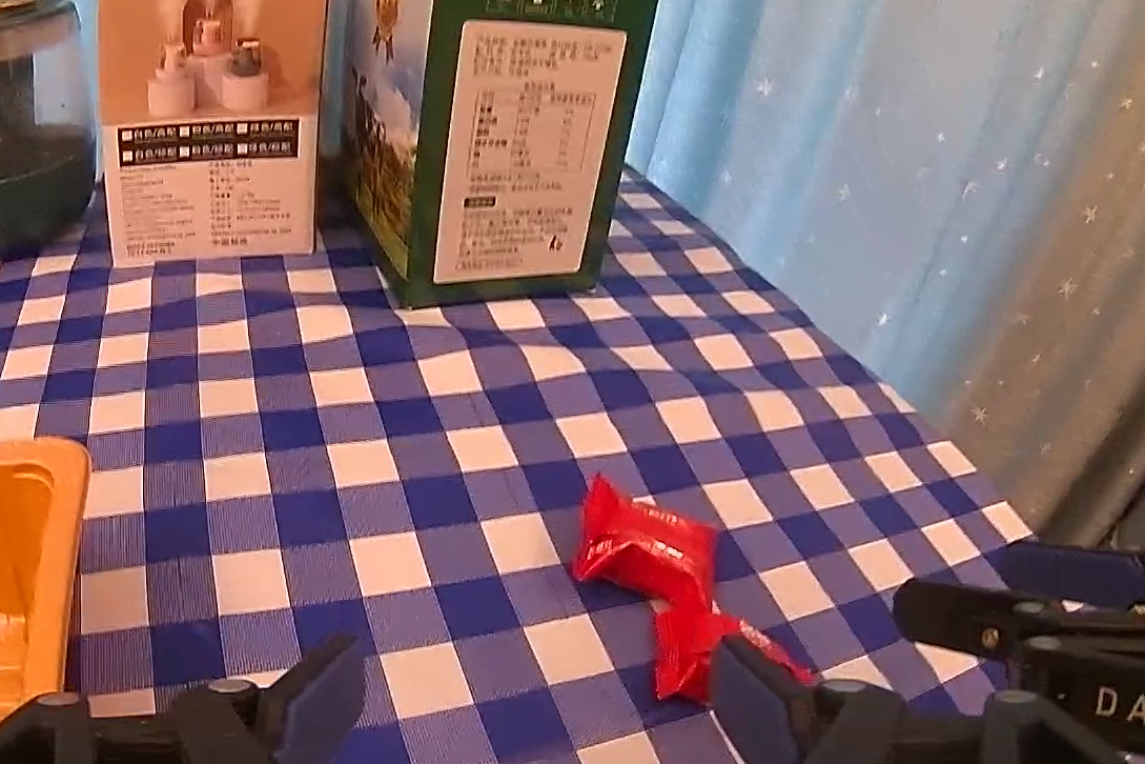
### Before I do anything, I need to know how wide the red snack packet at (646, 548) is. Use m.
About 0.034 m.

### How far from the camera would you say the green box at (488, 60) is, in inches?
Its depth is about 13.9 in.

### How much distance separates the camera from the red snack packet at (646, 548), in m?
Approximately 0.301 m.

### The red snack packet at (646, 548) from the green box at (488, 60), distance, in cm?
I get 24.6 cm.

